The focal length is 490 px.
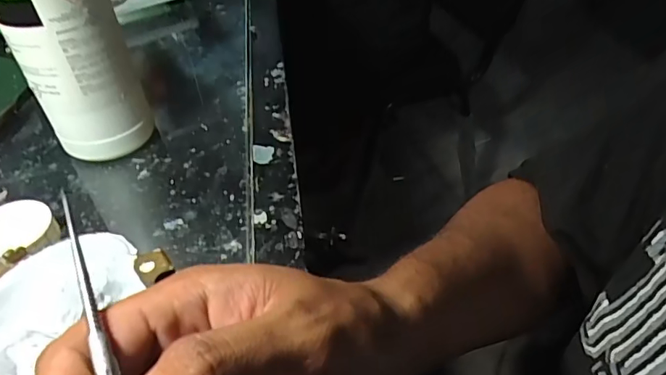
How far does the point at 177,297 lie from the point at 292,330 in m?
0.04

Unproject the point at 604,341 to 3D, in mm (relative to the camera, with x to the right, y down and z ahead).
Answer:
(144, 82, 256)

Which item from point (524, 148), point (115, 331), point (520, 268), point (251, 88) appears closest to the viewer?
point (115, 331)

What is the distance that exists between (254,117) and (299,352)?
29.1cm

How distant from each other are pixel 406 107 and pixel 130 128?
78.0 centimetres

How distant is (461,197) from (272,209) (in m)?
1.25

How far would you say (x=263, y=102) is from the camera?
1.395 ft

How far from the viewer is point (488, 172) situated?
1.57 metres

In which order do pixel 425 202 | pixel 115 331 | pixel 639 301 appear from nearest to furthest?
pixel 115 331 → pixel 639 301 → pixel 425 202

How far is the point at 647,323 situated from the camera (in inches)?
8.91

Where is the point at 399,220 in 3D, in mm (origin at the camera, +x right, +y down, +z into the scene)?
(197, 98, 1447)

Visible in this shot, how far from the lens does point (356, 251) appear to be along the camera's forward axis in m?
1.40

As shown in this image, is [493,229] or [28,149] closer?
[493,229]

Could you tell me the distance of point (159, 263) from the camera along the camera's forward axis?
24.8 cm

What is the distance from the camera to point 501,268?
0.28 m

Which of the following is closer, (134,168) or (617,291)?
(617,291)

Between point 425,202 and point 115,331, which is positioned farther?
point 425,202

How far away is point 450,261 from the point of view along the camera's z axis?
0.794 feet

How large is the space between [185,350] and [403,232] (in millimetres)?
1350

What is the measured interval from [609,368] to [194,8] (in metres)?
0.56

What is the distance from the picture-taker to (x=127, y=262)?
0.25 meters

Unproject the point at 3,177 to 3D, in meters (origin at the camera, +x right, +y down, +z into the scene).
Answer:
(-0.238, -0.007, 0.357)

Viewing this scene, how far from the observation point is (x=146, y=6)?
55.1 centimetres
